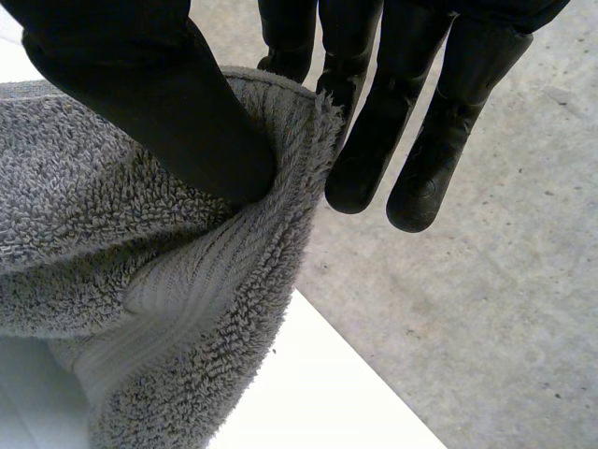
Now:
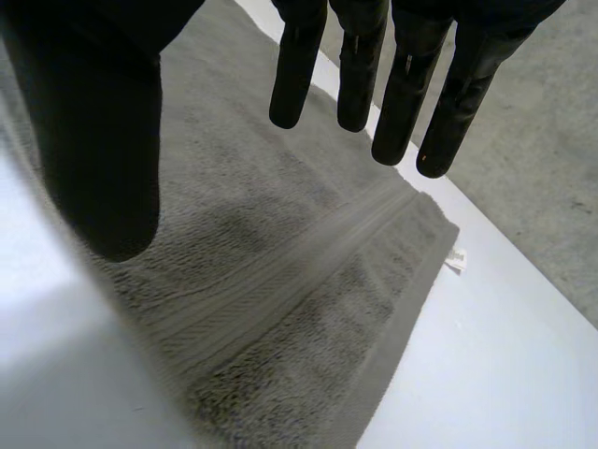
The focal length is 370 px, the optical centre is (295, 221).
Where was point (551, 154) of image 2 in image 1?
[388, 291]
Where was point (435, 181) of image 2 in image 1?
[302, 314]
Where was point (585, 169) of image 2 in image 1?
[411, 304]
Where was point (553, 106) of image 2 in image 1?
[384, 254]
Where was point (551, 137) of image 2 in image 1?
[386, 278]
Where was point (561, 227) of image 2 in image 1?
[401, 350]
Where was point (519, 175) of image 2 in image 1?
[368, 307]
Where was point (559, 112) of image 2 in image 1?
[389, 259]
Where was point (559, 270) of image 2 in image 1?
[404, 387]
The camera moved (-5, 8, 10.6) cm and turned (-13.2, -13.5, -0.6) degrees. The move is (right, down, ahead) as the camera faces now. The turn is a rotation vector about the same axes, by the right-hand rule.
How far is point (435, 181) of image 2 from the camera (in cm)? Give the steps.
Same point in image 1: (302, 314)
Lens distortion: small
With the camera's turn undone = (302, 314) rotated by (13.2, 13.5, 0.6) degrees = (389, 229)
Parallax in y = 229 − 181 = 48 px
Pixels from centre = 229 − 221 = 8 px
Depth = (focal length × move down − pixels from centre × move ahead) / parallax = (370 × 8 − 8 × 10.6) / 48 = (2960 − 84.8) / 48 = 2875.2 / 48 = 59.9 cm
